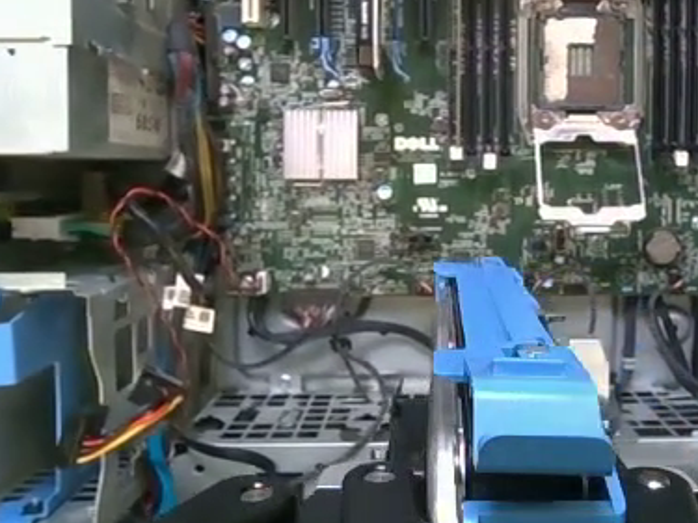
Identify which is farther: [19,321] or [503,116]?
[503,116]

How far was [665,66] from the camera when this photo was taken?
1.370 ft

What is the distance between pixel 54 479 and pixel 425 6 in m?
0.327

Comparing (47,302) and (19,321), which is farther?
(47,302)

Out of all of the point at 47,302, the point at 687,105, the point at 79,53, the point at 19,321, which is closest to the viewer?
the point at 79,53

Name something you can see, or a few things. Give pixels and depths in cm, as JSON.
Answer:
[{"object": "motherboard", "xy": [453, 67], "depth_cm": 43.0}]

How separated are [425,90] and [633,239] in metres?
0.158

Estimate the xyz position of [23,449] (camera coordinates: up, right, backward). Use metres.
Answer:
(-0.097, -0.168, -0.410)

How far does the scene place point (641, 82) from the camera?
0.420 metres

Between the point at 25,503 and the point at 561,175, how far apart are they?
0.333m

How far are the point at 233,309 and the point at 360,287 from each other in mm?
83

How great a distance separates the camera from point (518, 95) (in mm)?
428

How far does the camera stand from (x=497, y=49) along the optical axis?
0.425 m

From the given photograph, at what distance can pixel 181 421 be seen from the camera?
409 millimetres

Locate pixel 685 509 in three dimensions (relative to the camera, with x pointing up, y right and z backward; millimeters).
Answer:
(-32, 44, -93)

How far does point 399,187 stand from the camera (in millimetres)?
443

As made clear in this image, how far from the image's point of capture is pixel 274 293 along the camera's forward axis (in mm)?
459

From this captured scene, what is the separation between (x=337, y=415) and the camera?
0.425m
